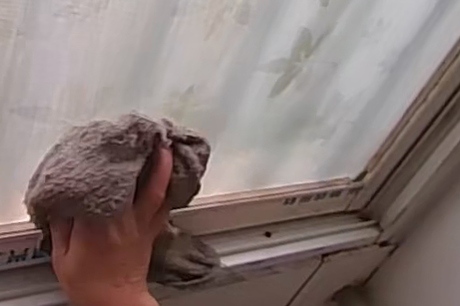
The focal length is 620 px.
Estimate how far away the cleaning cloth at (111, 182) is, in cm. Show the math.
Endpoints: (25, 191), (199, 191)
Physical span ≈ 15.4 cm
Span in the image = 199 − 25 = 174 px
Distance from the camera = focal length × physical span / span in the image = 620 × 15.4 / 174 = 54.9 cm
